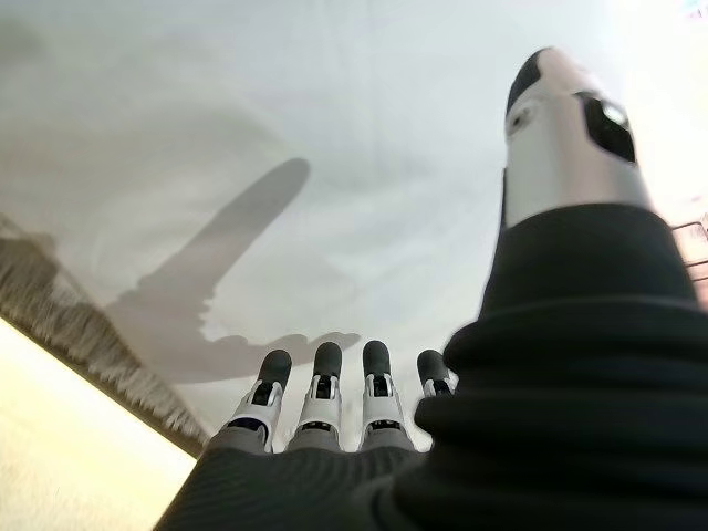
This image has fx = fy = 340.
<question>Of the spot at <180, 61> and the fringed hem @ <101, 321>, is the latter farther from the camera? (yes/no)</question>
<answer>yes</answer>
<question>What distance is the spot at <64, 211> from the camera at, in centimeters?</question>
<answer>about 15.9 centimeters</answer>
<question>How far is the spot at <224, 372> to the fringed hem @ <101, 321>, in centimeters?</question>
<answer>about 7.6 centimeters</answer>
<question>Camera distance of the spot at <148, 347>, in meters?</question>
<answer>about 0.207 meters</answer>
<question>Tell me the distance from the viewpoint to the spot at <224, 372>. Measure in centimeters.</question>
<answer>about 21.7 centimeters</answer>
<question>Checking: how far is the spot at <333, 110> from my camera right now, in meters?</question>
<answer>about 0.149 meters</answer>
